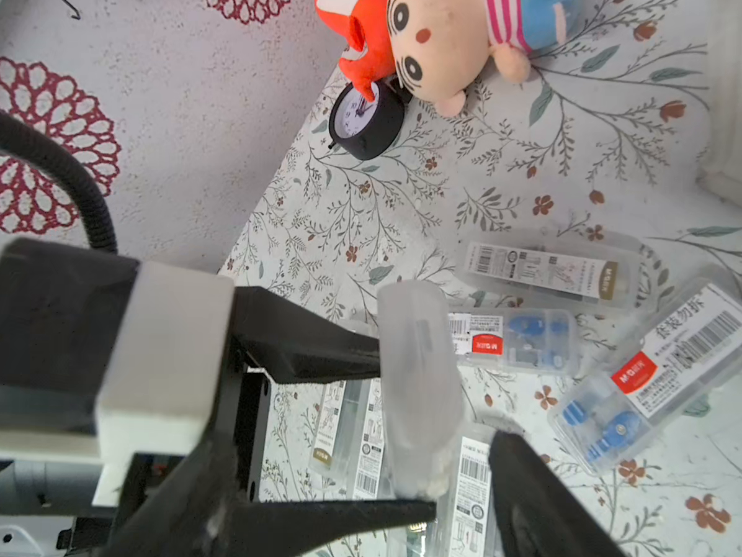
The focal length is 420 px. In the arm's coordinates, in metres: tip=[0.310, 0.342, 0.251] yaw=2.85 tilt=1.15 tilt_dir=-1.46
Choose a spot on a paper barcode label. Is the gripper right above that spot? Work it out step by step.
Paper barcode label: pixel (708, 326)
Where the gripper would land: (626, 479)
Offset right in the picture ≈ 0.065 m
Offset up in the picture ≈ 0.069 m
Picture right, in the arm's axes = (cos(yaw), sin(yaw)) = (cos(2.85), sin(2.85)) = (-0.958, 0.287)
Picture up, in the arm's axes = (-sin(yaw), cos(yaw)) = (-0.287, -0.958)
Move = offset right * picture right + offset up * picture up = 0.065 * (-0.958, 0.287) + 0.069 * (-0.287, -0.958) = (-0.082, -0.047) m
Goal = tip + move = (0.310, 0.342) + (-0.082, -0.047) = (0.228, 0.295) m
Length of the move = sqrt((-0.082)^2 + (-0.047)^2) = 0.095 m
Lined up (within 0.02 m)? 0.095 >= 0.02, so no
